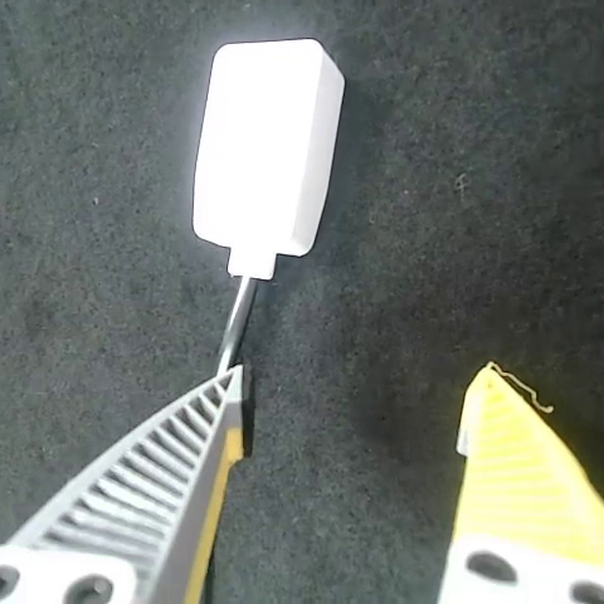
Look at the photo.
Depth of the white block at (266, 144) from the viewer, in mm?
About 137 mm from the camera.

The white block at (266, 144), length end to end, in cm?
close to 5.8 cm

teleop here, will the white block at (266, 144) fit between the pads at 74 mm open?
Yes.

